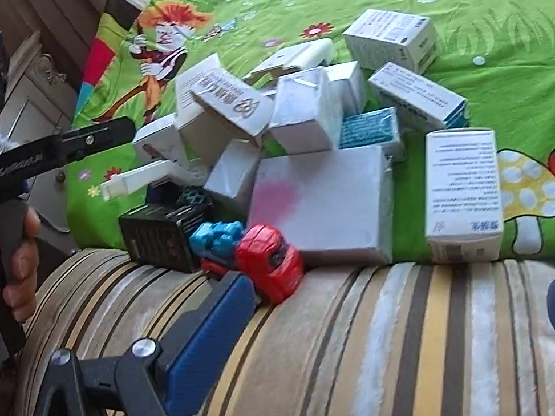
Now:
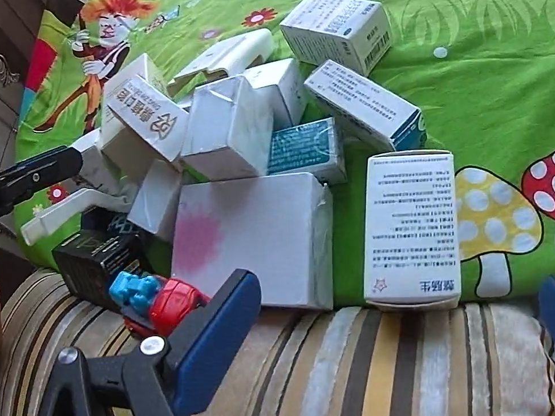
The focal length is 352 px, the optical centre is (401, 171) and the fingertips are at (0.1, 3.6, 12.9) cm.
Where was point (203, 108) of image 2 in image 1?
[288, 92]
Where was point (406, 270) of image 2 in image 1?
[460, 214]
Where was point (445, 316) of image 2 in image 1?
[488, 265]
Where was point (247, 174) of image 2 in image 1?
[323, 147]
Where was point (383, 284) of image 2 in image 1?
[441, 225]
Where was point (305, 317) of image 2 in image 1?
[368, 266]
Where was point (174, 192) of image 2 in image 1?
[253, 164]
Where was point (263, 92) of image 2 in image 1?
[337, 84]
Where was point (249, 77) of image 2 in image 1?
[326, 71]
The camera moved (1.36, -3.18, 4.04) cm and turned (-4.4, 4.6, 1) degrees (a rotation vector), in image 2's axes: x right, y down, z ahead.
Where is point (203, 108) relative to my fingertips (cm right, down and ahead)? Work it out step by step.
In image 1: (288, 92)
Lens distortion: too large to triangulate
Depth ≈ 15.9 cm
Right of the camera ≈ -10.2 cm
Down from the camera ≈ -3.2 cm
Offset = (right, down, depth) - fingertips = (-10.2, -3.2, 15.9) - (0.1, 3.6, 12.9) = (-10.3, -6.8, 3.0) cm
If I closed now, would that point be between the fingertips? no
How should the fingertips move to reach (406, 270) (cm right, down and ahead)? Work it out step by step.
In image 1: (460, 214)
Lens distortion: small
Without the rotation = (460, 214) rotated by (4.4, -4.6, -1) degrees = (431, 186)
Parallax in y = 186 - 270 = -84 px
Pixels from centre = 186 - 171 = 15 px
Depth = (focal length × move down - pixels from centre × move ahead) / parallax = (352 × (-3.18) - 15 × 4.04) / (-84) = (-1119.36 - 60.6) / (-84) = -1179.96 / (-84) = 14.0 cm
Right of the camera ≈ 0.2 cm
Down from the camera ≈ 4.1 cm
Offset = (right, down, depth) - fingertips = (0.2, 4.1, 14.0) - (0.1, 3.6, 12.9) = (0.1, 0.5, 1.1) cm
If I closed now, would that point be between the fingertips? maybe
